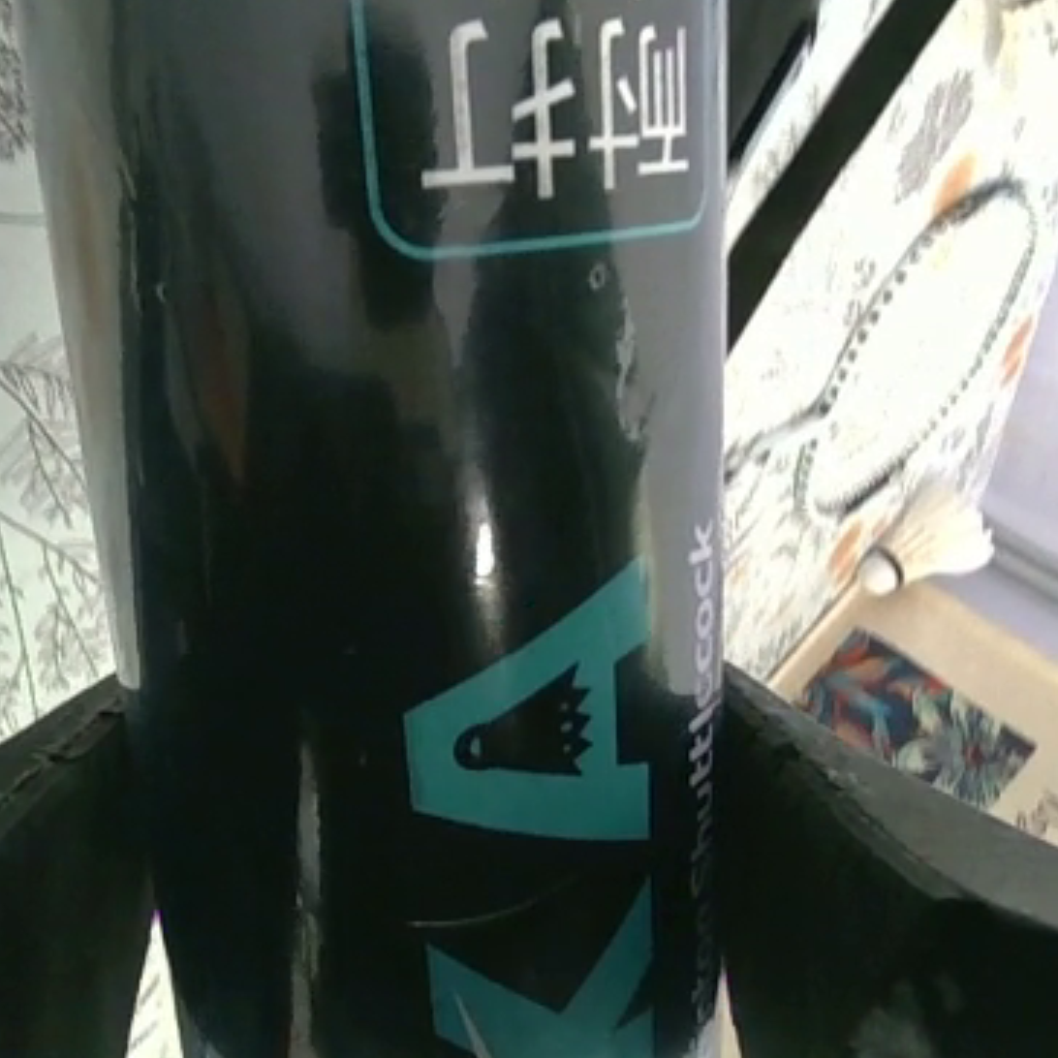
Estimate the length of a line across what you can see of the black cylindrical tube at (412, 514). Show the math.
Actual size ≈ 6.0 cm
Opposite edges: (97, 514), (716, 514)
Apparent size = 716 − 97 = 619 px
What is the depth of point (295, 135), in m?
0.088
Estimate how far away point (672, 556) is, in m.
0.107
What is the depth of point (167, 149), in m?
0.091
